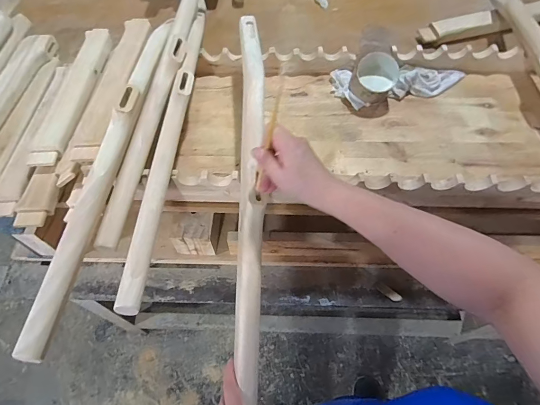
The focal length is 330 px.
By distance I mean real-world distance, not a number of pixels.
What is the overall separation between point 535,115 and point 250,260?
0.622 metres

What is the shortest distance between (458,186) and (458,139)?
150 millimetres

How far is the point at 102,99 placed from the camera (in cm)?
59.3

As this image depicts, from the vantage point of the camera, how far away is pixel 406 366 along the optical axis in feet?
4.186

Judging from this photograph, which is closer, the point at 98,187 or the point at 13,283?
the point at 98,187

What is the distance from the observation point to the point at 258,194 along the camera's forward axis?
1.588ft

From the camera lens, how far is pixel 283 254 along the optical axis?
2.265 ft

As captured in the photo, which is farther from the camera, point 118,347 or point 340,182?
point 118,347

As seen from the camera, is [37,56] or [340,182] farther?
[37,56]

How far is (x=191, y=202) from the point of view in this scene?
593 mm

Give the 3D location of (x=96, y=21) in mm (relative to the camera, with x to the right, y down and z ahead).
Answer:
(-468, -486, 878)

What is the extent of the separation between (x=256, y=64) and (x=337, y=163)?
8.68 inches

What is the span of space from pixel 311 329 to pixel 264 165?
982 millimetres

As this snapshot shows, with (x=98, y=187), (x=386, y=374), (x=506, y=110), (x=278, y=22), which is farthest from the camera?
(x=386, y=374)

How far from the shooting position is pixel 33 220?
21.05 inches

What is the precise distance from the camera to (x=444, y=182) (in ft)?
1.775

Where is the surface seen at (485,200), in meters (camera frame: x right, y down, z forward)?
(0.348, -0.002, 0.563)

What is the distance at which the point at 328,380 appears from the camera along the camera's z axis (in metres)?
1.255

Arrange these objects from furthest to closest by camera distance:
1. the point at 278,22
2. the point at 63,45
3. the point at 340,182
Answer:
the point at 278,22 → the point at 63,45 → the point at 340,182

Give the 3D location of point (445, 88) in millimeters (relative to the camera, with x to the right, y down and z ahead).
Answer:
(351, -230, 702)

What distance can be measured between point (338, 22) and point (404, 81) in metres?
0.300

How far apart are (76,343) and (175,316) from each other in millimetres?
479

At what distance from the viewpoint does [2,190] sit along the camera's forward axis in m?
0.572
